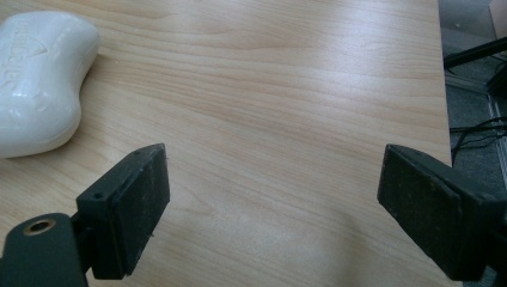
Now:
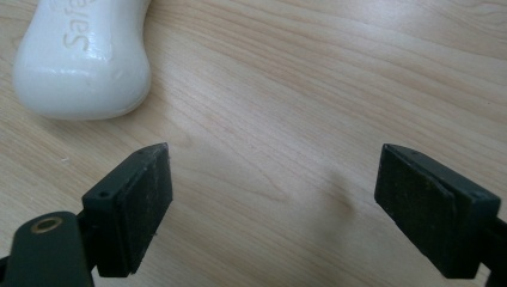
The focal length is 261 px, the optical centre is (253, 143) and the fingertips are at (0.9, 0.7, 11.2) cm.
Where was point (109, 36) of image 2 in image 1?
[38, 79]
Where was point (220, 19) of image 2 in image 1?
[153, 73]
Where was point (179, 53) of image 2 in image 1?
[115, 100]
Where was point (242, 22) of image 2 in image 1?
[172, 73]
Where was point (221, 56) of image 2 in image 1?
[153, 99]
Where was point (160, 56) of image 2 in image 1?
[97, 104]
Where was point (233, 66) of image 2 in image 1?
[163, 105]
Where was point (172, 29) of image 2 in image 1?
[111, 84]
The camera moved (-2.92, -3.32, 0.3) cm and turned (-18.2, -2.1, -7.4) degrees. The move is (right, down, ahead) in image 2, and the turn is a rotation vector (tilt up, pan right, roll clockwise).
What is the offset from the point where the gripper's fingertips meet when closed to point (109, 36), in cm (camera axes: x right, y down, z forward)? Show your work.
In image 1: (38, 79)
Lens distortion: small
Corrected for the turn = (38, 79) rotated by (18.2, 2.1, 7.4) degrees = (38, -48)
Parallax in y = -48 - 36 = -84 px
Pixels from centre = -48 - 143 = -191 px
Depth = (focal length * move down - pixels from centre * move ahead) / parallax = (261 * (-3.32) - (-191) * 0.3) / (-84) = (-866.52 - (-57.3)) / (-84) = -809.22 / (-84) = 9.6 cm
Right of the camera = (x - centre x) * depth / focal length = (109 - 253) * 9.6 / 261 = -5.3 cm
Down from the camera = (y - centre y) * depth / focal length = (36 - 143) * 9.6 / 261 = -3.9 cm
Offset = (right, down, depth) - fingertips = (-5.3, -3.9, 9.6) - (0.9, 0.7, 11.2) = (-6.2, -4.6, -1.6) cm
Is that point where the fingertips would close? no
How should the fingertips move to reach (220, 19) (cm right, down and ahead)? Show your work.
In image 1: (153, 73)
Lens distortion: small
Corrected for the turn = (153, 73) rotated by (18.2, 2.1, 7.4) degrees = (166, -40)
Parallax in y = -40 - 19 = -59 px
Pixels from centre = -40 - 143 = -183 px
Depth = (focal length * move down - pixels from centre * move ahead) / parallax = (261 * (-3.32) - (-183) * 0.3) / (-59) = (-866.52 - (-54.9)) / (-59) = -811.62 / (-59) = 13.8 cm
Right of the camera = (x - centre x) * depth / focal length = (220 - 253) * 13.8 / 261 = -1.7 cm
Down from the camera = (y - centre y) * depth / focal length = (19 - 143) * 13.8 / 261 = -6.6 cm
Offset = (right, down, depth) - fingertips = (-1.7, -6.6, 13.8) - (0.9, 0.7, 11.2) = (-2.6, -7.3, 2.6) cm
Is that point where the fingertips would close? no
